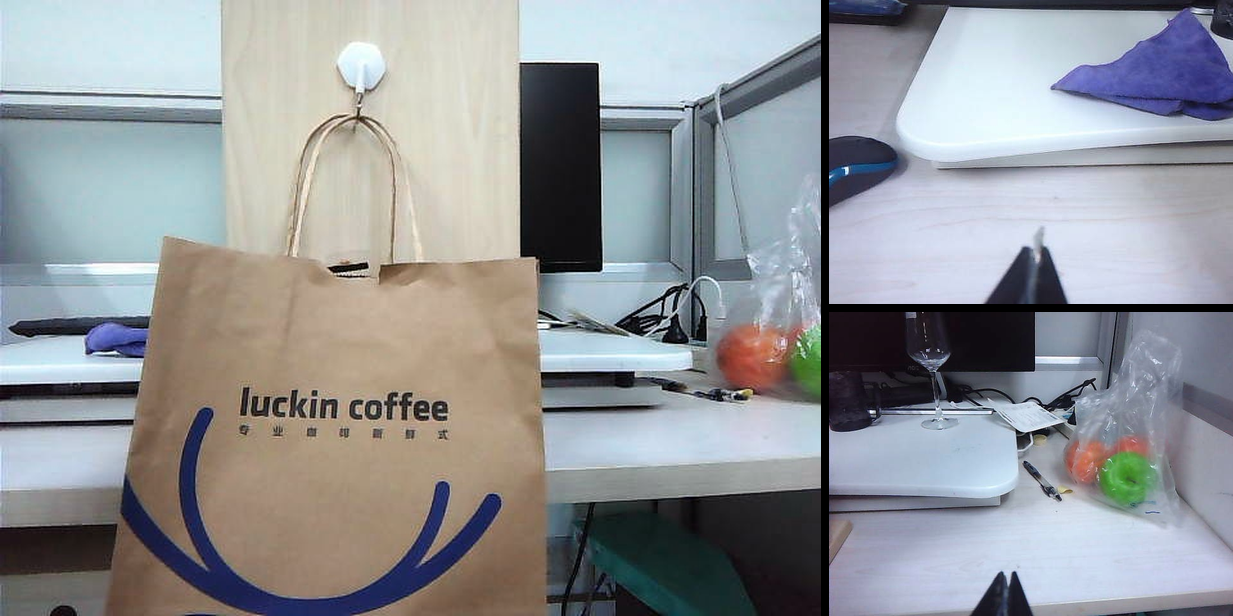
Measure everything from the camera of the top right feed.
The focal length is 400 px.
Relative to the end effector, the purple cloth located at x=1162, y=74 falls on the right.
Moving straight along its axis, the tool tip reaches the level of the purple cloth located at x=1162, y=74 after 10.6 in.
